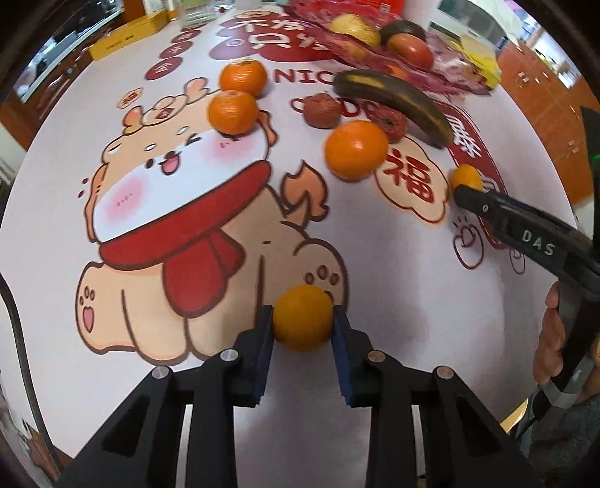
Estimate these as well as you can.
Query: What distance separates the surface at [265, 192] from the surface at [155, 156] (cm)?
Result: 10.2 cm
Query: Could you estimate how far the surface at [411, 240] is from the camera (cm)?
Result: 15.3 cm
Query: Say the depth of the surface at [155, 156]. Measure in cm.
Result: 15.1 cm
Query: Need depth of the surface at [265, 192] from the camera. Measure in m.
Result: 0.150 m
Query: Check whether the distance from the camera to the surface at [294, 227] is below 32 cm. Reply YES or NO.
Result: YES
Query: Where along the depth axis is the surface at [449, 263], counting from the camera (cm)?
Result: 15.2 cm
